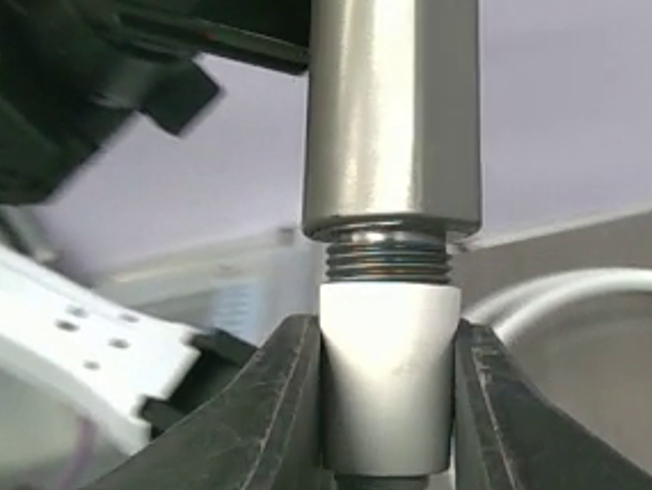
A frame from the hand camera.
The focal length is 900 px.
Is the gap between the camera and the surface at (x=280, y=67) smaller than 10 cm?
=> nope
What's the z-distance of the surface at (x=408, y=19) from the camera in cm? A rough figure will do.
=> 13
Depth check: is the surface at (x=266, y=367) in front of the surface at (x=273, y=486) from the camera's point of view?
=> nope
Depth estimate for the surface at (x=175, y=214), please. (in cm) A rough figure will do.
=> 81
Let me know the depth of the surface at (x=60, y=56). (in cm) A rough figure will do.
=> 30
Measure the straight-line distance from the surface at (x=60, y=56) to the surface at (x=175, y=214). (in cm) A rough figure will do.
=> 51
Estimate depth: the surface at (x=26, y=285). (in cm) A rough figure will do.
=> 49
